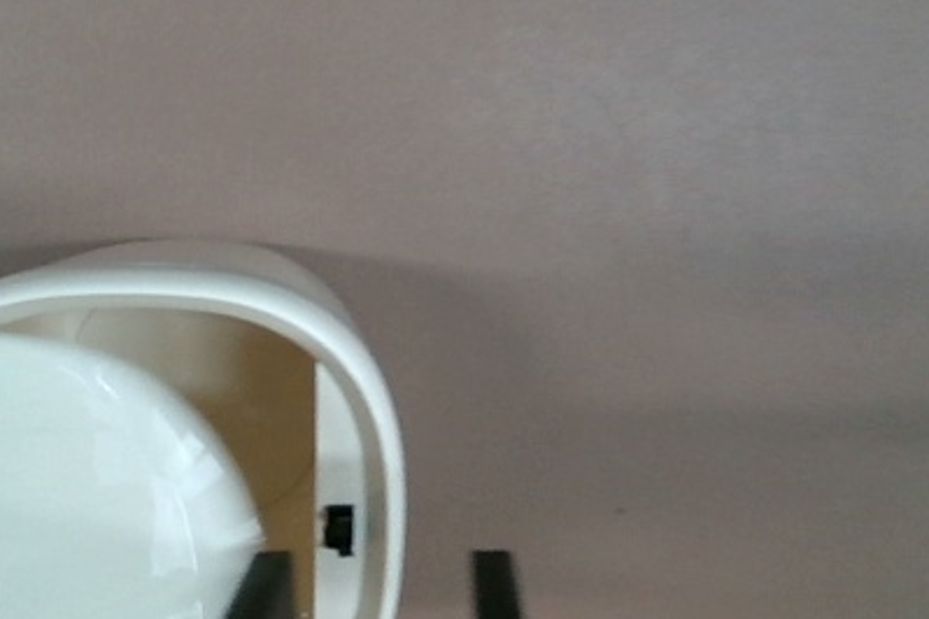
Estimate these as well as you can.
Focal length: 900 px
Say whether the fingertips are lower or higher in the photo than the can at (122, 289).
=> lower
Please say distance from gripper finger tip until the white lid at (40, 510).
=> roughly 10.5 centimetres
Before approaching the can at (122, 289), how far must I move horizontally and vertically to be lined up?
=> 6.9 centimetres to the left, then 4.0 centimetres up
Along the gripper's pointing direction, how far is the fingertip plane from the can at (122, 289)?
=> roughly 6.6 centimetres
